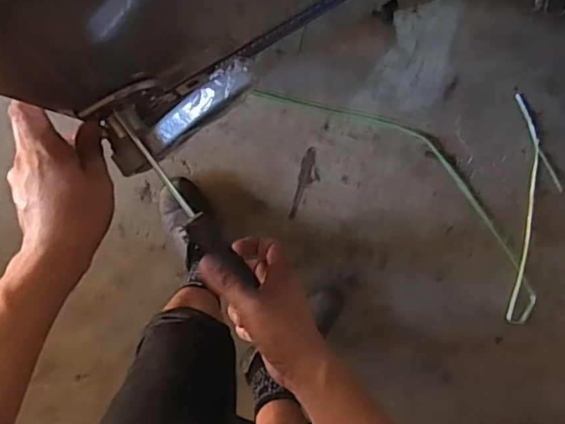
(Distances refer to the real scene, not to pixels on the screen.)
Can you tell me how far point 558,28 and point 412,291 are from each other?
79.6cm

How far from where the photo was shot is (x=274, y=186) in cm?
131.9

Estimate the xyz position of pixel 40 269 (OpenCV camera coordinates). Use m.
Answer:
(-0.183, 0.044, 0.433)

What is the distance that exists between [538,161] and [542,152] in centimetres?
2.8

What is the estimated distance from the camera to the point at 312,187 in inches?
52.19

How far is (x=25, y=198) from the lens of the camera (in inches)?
18.26

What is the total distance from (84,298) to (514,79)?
1202mm

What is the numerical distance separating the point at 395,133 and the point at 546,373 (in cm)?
77.8

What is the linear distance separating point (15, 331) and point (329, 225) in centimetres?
96.9

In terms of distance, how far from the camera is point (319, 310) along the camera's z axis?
4.305ft

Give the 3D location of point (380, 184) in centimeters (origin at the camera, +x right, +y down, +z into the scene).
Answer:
(25.5, -7.2, 132.1)

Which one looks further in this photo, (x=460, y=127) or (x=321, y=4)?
(x=460, y=127)

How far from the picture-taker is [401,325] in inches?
52.79

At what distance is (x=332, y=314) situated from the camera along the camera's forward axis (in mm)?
1313

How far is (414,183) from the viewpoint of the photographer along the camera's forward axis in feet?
4.34

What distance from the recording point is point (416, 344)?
134.6 centimetres

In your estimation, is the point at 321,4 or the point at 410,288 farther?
the point at 410,288

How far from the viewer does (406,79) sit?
4.266ft

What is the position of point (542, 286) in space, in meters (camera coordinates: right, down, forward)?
(0.701, 0.204, 1.314)

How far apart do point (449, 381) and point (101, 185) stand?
3.821ft
